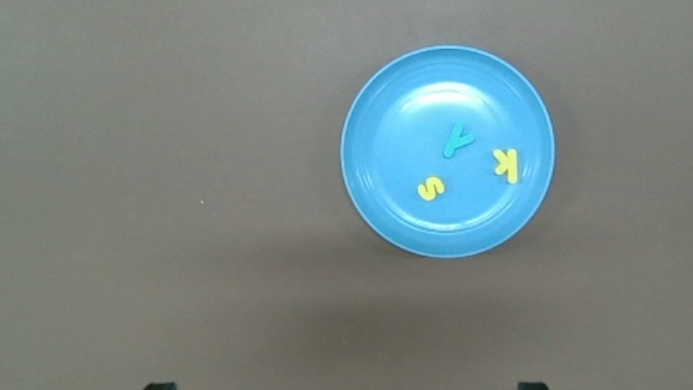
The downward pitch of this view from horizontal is 80 degrees.
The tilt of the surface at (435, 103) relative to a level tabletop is 1 degree.
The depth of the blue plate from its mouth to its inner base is 0.017 meters.
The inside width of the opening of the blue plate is 0.186 meters.
